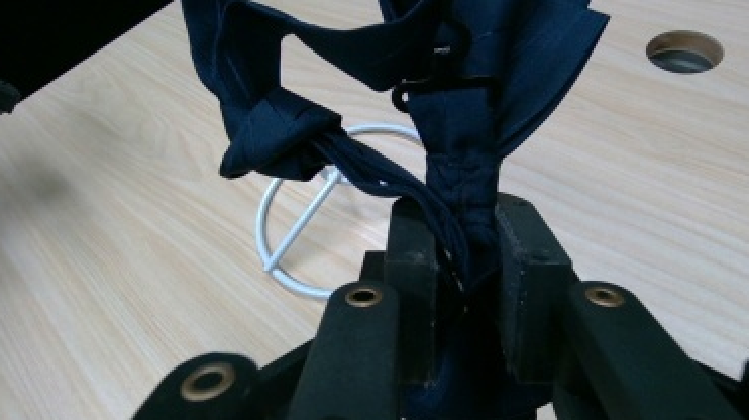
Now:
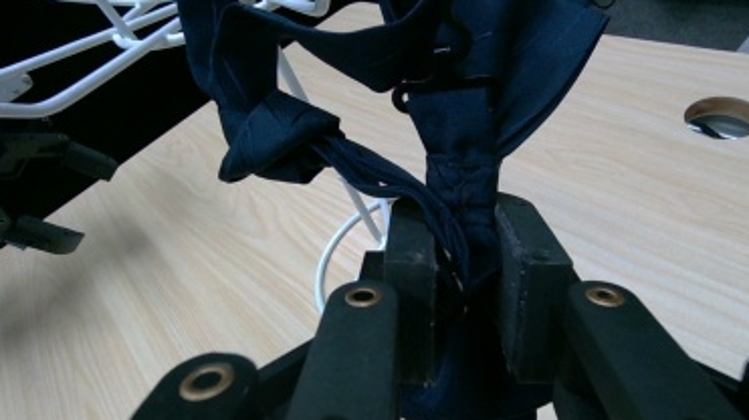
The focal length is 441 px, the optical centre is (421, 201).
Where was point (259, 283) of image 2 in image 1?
[192, 229]
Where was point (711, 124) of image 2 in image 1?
[672, 59]
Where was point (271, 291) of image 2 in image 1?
[206, 237]
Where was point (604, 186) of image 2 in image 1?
[565, 121]
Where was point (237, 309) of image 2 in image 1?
[168, 257]
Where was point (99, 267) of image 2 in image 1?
[0, 216]
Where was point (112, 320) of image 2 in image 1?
[18, 274]
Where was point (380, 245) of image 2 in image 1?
[328, 184]
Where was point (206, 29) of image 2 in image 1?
on the gripper
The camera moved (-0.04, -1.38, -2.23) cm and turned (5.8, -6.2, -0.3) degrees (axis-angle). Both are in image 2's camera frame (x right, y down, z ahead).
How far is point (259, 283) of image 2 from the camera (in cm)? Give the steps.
Match in image 1: (192, 229)
Lens distortion: small
Without the rotation = (192, 229) rotated by (-5.8, 6.2, 0.3) degrees = (247, 271)
Parallax in x = 247 − 259 = -12 px
Pixels from centre = 247 − 421 = -174 px
Depth = (focal length × move right − pixels from centre × move ahead) ÷ parallax = (441 × (-0.04) − (-174) × (-2.23)) ÷ (-12) = (-17.64 − 388.02) ÷ (-12) = -405.66 ÷ (-12) = 33.8 cm
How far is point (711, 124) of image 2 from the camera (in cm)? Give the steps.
Match in image 1: (672, 59)
Lens distortion: small
Without the rotation = (672, 59) rotated by (-5.8, 6.2, 0.3) degrees = (732, 100)
Parallax in y = 100 − 124 = -24 px
Pixels from centre = 100 − 201 = -101 px
Depth = (focal length × move down − pixels from centre × move ahead) ÷ parallax = (441 × (-1.38) − (-101) × (-2.23)) ÷ (-24) = (-608.58 − 225.23) ÷ (-24) = -833.81 ÷ (-24) = 34.7 cm
